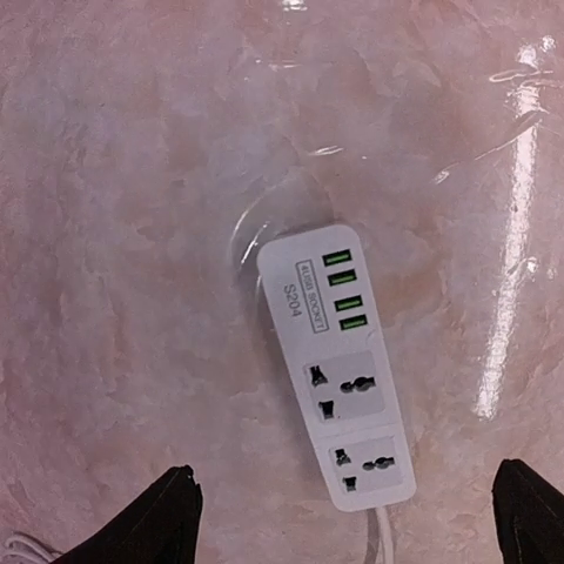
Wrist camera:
Grasp planning: width of the white power strip?
I'd estimate 4.7 cm.
Please tell me the depth of the white power strip as seen from the camera.
I'd estimate 18.9 cm.
